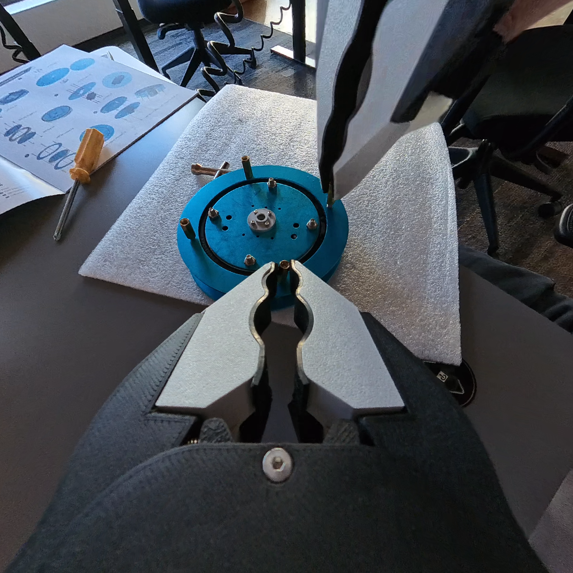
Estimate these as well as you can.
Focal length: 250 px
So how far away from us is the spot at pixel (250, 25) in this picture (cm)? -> 223.5 centimeters
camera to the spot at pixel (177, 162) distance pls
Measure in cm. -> 26.3 centimeters
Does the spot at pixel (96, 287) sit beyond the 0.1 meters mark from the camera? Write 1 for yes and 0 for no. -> 1
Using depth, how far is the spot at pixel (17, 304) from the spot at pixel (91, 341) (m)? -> 0.081 meters
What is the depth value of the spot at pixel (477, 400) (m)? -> 0.141 meters
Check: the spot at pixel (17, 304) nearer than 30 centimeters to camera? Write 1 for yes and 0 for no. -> 1
